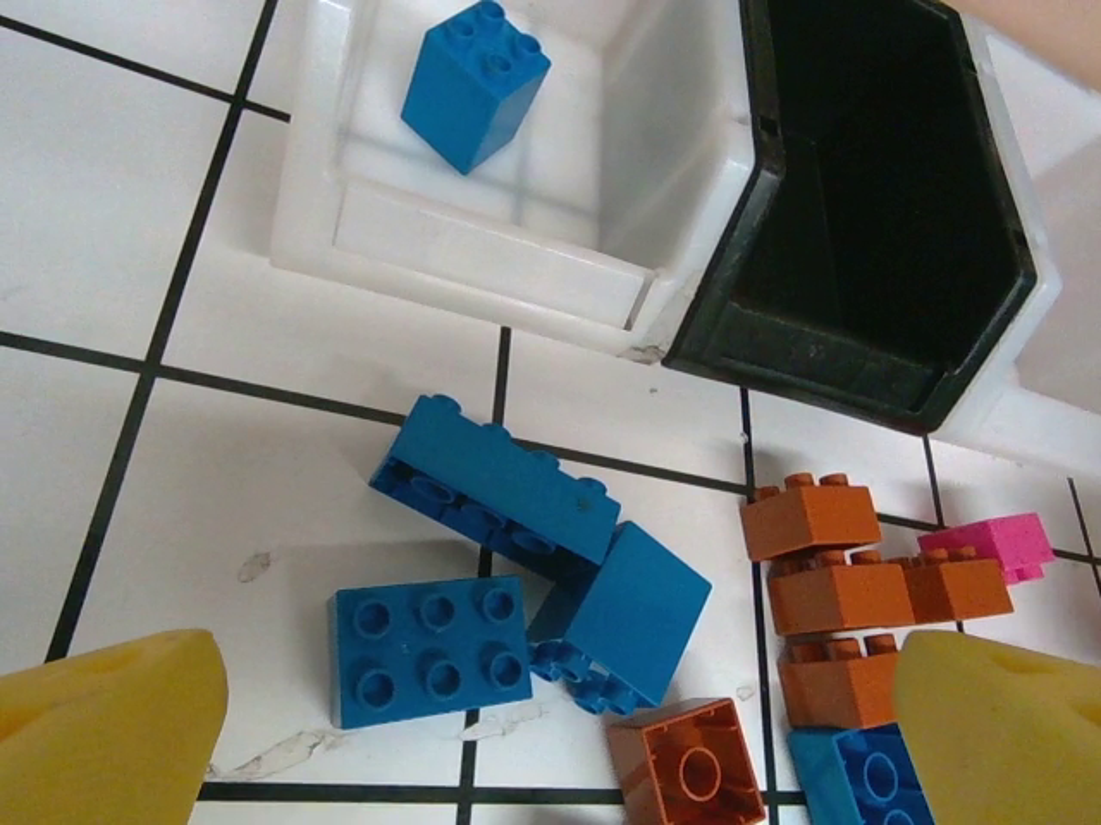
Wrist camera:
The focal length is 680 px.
To push the blue brick located at [430, 648] toward the orange-brown lego located at [682, 763], which side of the blue brick located at [430, 648] does my hand go on, right or left, from the camera's view?
Answer: left
Which horizontal direction in the camera image points from the blue brick located at [430, 648] toward the orange-brown lego located at [682, 763]: left or right?
Answer: right
